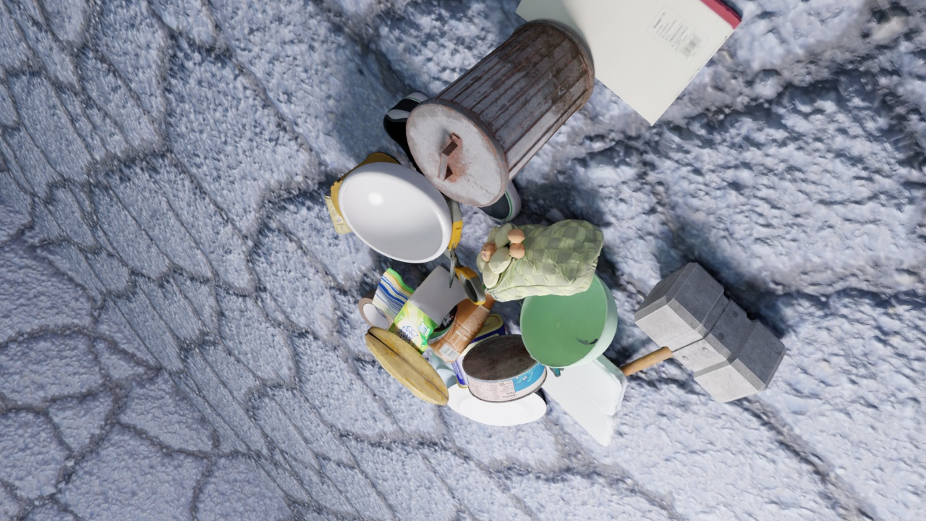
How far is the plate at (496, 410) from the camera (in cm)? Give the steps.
Edges: (448, 401), (546, 412)
Physical size ≈ 18.2 cm
Size in pixels = √((546 − 448)² + (412 − 401)²) = 99 px
Focal length ≈ 660 px
Depth = focal length × physical size ÷ size in pixels = 660 × 18.2 ÷ 99 = 121.3 cm
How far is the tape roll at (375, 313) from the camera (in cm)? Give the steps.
Edges: (368, 292), (387, 329)
Physical size ≈ 8.5 cm
Size in pixels = √((387 − 368)² + (329 − 292)²) = 42 px
Depth = focal length × physical size ÷ size in pixels = 660 × 8.5 ÷ 42 = 133.6 cm
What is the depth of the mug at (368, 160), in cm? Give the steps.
Edges: (335, 209), (392, 155)
Physical size ≈ 12.8 cm
Size in pixels = √((392 − 335)² + (209 − 155)²) = 79 px
Depth = focal length × physical size ÷ size in pixels = 660 × 12.8 ÷ 79 = 106.9 cm
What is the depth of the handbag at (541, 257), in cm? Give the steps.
Edges: (475, 259), (600, 252)
Physical size ≈ 17.3 cm
Size in pixels = √((600 − 475)² + (259 − 252)²) = 125 px
Depth = focal length × physical size ÷ size in pixels = 660 × 17.3 ÷ 125 = 91.3 cm
